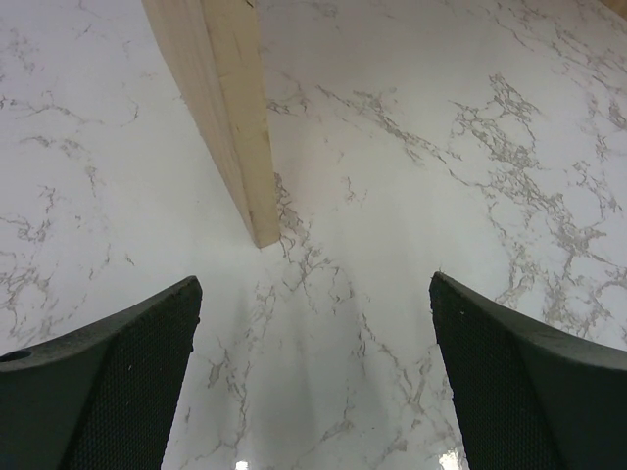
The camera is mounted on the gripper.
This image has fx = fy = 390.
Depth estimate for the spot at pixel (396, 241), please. About 231 mm
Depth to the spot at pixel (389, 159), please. About 260 mm
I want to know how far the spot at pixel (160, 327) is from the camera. About 112 mm
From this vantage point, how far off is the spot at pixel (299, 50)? About 307 mm
